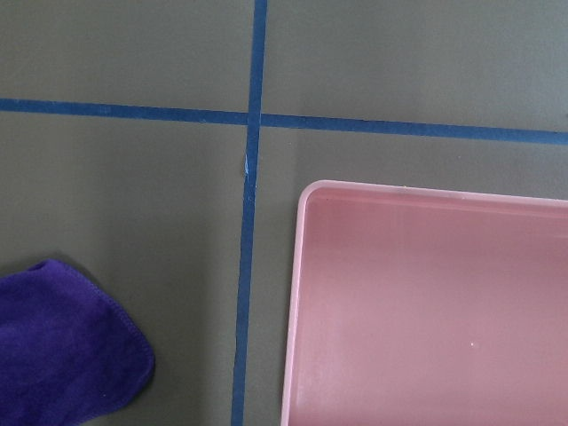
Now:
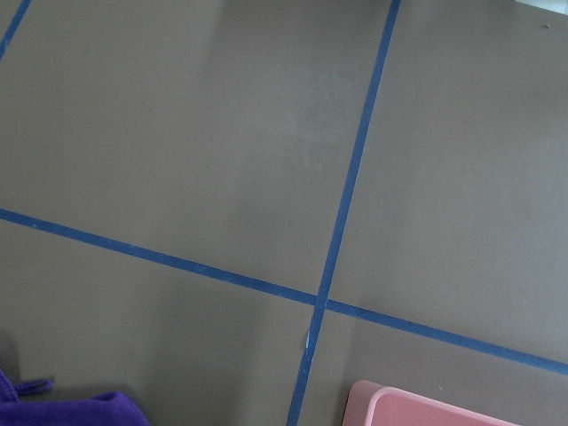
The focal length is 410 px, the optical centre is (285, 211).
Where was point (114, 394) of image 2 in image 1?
[45, 262]
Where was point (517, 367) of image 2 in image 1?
[493, 147]
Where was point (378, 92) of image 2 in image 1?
out of view
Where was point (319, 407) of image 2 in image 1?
[273, 232]
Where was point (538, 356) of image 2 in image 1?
[517, 129]
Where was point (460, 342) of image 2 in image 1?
[423, 131]
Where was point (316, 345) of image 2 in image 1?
[257, 168]
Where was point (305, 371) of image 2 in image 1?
[250, 198]
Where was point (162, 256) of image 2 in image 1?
[55, 103]
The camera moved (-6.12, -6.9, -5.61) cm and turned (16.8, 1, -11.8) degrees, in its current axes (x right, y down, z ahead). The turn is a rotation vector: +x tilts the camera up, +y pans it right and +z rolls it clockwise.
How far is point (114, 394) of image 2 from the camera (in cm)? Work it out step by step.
Match in image 1: (45, 262)
Lens distortion: small
Corrected for the turn = (45, 262) rotated by (-16.8, -1, 11.8) degrees = (0, 336)
Disparity in x = 0 - 114 = -114 px
Pixels from centre = 0 - 285 = -285 px
Depth = (focal length * move right - pixels from centre * move ahead) / disparity = (410 * (-6.12) - (-285) * (-5.61)) / (-114) = (-2509.2 - 1598.85) / (-114) = -4108.05 / (-114) = 36.0 cm
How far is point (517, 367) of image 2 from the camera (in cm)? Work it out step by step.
Match in image 1: (493, 147)
Lens distortion: small
Corrected for the turn = (493, 147) rotated by (-16.8, -1, 11.8) degrees = (483, 311)
Disparity in y = 311 - 367 = -56 px
Pixels from centre = 311 - 211 = 100 px
Depth = (focal length * move down - pixels from centre * move ahead) / disparity = (410 * (-6.9) - 100 * (-5.61)) / (-56) = (-2829 - (-561)) / (-56) = -2268 / (-56) = 40.5 cm
